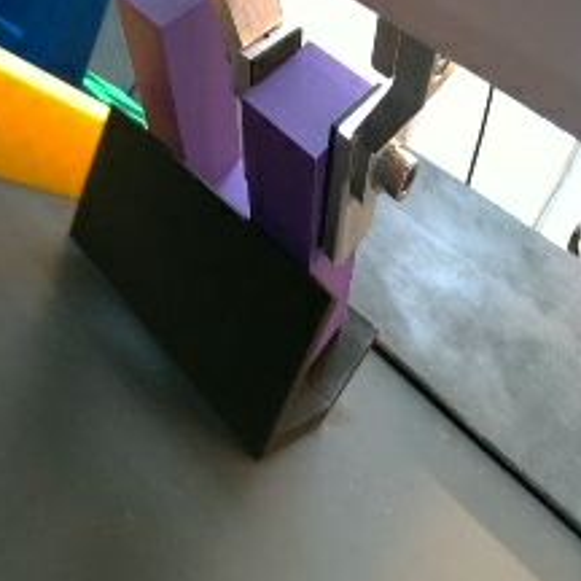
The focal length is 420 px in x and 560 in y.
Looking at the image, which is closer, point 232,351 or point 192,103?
point 232,351

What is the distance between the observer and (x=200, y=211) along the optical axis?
15.4 centimetres

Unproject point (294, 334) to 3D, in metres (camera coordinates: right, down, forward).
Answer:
(0.001, 0.011, 0.136)

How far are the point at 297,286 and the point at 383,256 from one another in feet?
0.919

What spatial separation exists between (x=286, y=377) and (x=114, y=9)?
1.655ft

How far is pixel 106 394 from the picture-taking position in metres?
0.120

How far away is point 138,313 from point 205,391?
0.040 meters

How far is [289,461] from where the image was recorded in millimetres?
152

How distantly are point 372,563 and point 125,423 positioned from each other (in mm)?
83

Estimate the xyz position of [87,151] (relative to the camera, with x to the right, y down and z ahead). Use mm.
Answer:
(-107, -55, 217)

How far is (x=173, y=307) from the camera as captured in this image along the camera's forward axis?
158 millimetres

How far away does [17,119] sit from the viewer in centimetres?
18.3

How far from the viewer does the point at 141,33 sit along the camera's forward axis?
0.150m

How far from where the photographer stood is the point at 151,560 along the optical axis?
0.291 feet

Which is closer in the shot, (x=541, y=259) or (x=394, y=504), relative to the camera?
(x=394, y=504)

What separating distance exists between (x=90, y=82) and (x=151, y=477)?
1.072 feet

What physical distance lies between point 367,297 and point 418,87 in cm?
28.6

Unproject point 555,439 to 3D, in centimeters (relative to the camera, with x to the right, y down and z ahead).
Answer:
(19.9, 8.4, 32.1)

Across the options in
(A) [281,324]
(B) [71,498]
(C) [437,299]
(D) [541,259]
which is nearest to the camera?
(B) [71,498]

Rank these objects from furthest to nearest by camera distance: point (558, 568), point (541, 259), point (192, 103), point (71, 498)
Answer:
point (541, 259) → point (558, 568) → point (192, 103) → point (71, 498)

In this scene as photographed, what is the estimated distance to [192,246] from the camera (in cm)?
15.5

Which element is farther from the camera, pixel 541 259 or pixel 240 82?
pixel 541 259

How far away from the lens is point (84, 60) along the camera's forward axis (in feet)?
0.920
